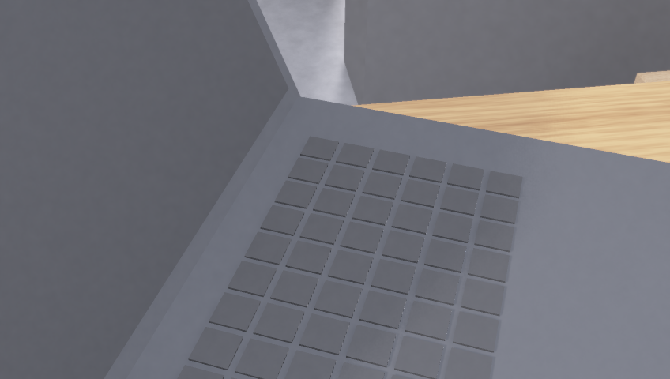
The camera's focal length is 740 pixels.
1. Is point [314, 357] nearer to the camera than point [541, 162], or the other way round?
Options: point [541, 162] | point [314, 357]
point [314, 357]
2. I need to know: is point [325, 376] over 7 inches from the camera?
Options: Yes | No
Yes
3. Report the depth value at point [496, 90].
Options: 77.6 inches | 153.0 inches | 19.9 inches | 39.3 inches
77.6 inches
4. Guess how far point [212, 166] is from the lens.
Options: 23.1 inches | 13.3 inches
13.3 inches
